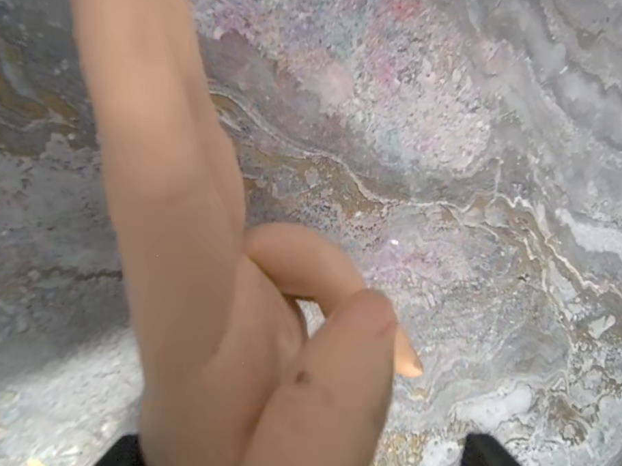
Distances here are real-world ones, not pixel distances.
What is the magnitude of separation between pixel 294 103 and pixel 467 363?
0.365 feet

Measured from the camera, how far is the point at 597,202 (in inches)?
7.43

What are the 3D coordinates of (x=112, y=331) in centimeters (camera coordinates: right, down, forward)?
(-5.5, 2.5, 12.7)

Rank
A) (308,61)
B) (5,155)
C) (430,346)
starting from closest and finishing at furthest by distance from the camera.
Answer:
(5,155) < (308,61) < (430,346)

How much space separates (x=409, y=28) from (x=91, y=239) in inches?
4.44

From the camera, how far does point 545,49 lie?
0.167 metres

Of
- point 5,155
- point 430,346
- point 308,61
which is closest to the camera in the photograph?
point 5,155

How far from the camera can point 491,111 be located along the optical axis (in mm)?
162

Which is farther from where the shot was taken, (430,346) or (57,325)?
(430,346)

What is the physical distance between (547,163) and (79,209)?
0.162 meters

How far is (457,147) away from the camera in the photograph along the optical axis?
0.522 feet

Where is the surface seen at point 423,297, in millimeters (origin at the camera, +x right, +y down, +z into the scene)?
(40, 21, 164)

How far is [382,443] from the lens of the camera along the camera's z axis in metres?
0.167

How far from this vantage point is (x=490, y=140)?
6.46 inches

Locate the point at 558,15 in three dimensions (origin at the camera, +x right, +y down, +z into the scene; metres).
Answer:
(0.092, -0.076, 0.167)

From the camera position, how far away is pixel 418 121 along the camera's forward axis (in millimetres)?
152

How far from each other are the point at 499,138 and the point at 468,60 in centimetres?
2.9

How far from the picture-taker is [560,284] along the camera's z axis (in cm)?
18.8

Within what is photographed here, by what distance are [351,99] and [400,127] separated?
0.065 ft

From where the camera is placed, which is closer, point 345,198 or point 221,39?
point 221,39

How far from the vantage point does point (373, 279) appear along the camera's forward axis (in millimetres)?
155

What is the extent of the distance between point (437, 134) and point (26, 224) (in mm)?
125
